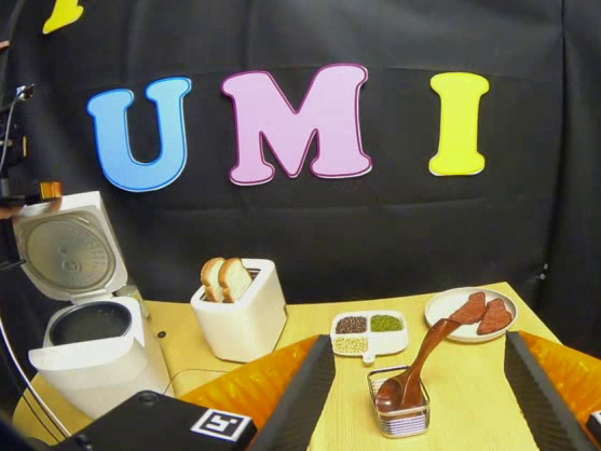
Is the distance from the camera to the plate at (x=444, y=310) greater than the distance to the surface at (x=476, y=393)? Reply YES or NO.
YES

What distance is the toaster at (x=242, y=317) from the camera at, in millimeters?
615 millimeters

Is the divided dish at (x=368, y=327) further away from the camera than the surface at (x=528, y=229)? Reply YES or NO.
NO

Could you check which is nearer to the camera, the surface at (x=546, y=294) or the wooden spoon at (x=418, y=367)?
the wooden spoon at (x=418, y=367)

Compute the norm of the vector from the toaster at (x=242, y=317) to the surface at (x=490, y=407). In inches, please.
17.6 inches

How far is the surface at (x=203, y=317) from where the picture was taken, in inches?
24.6 inches

